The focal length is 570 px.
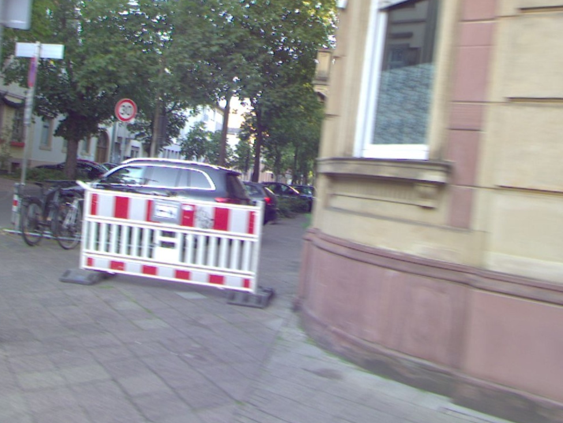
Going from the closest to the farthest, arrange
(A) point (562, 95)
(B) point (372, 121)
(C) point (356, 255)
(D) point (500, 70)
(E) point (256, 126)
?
(A) point (562, 95) < (D) point (500, 70) < (C) point (356, 255) < (B) point (372, 121) < (E) point (256, 126)

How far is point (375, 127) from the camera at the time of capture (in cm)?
556

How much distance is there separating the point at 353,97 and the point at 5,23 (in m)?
3.15

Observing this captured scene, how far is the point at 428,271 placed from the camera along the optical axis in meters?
4.44

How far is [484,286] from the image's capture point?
4179 millimetres

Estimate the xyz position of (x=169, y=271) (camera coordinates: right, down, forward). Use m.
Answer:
(-1.29, 0.66, 6.45)

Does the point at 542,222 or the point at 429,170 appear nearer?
the point at 542,222

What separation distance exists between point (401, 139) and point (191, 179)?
262 inches

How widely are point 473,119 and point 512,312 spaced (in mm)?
1377

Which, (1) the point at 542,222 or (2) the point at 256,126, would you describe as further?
(2) the point at 256,126

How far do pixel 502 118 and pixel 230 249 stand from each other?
23.0ft

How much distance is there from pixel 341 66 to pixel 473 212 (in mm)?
2367

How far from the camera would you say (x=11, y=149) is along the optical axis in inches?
1262

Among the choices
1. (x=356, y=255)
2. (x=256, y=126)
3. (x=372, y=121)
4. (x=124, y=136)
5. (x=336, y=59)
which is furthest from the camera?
(x=124, y=136)

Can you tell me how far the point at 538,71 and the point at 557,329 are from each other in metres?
1.66

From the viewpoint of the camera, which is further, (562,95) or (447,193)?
(447,193)

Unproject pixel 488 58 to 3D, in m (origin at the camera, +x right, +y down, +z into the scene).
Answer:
(1.54, -1.10, 4.38)

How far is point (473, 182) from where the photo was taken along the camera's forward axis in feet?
14.5

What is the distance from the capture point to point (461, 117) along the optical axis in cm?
447

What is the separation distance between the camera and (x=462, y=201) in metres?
4.45

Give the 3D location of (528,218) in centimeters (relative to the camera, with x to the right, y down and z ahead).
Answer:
(168, 4, 408)

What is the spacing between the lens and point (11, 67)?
27.3 metres

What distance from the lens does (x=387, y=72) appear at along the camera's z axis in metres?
5.65
